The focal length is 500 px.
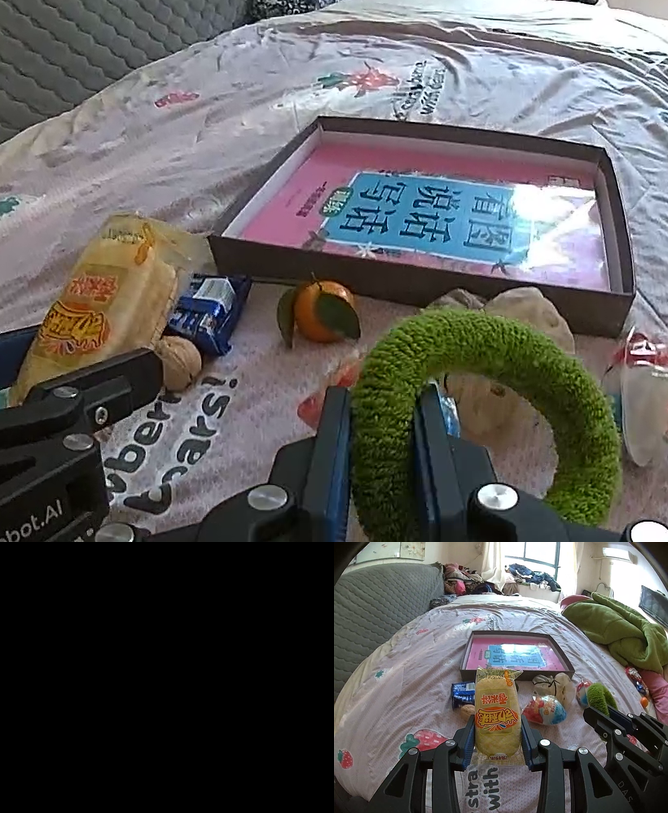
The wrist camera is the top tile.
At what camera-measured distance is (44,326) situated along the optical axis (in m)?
0.15

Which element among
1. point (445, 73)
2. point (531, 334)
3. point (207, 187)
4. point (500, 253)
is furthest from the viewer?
point (445, 73)

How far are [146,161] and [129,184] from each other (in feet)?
0.16

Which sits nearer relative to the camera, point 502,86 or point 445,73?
point 502,86

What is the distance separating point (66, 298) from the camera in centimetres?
16.0

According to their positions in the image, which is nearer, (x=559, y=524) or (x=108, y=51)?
(x=559, y=524)

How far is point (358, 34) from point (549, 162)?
58.5cm

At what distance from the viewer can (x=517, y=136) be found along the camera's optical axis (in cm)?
44.8

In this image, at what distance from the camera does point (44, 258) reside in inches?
15.48

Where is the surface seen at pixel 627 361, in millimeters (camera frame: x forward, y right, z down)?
(209, 141, 44)

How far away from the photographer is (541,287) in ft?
0.92

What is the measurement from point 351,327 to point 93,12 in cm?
88.9

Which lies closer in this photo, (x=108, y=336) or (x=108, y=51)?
(x=108, y=336)

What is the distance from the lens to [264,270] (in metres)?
0.35

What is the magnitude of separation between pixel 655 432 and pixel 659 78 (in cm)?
71.4

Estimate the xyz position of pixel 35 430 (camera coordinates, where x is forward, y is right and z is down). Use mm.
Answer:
(97, -70, 36)

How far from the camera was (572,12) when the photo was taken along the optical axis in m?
1.15

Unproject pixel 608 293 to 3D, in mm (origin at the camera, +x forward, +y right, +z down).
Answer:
(268, 163, 14)

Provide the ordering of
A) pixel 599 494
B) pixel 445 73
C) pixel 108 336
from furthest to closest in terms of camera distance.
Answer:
pixel 445 73 > pixel 108 336 > pixel 599 494

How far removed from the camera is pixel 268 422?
0.834ft

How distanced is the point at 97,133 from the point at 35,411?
597 millimetres

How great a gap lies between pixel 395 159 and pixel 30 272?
359 mm

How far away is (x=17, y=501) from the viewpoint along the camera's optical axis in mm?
71
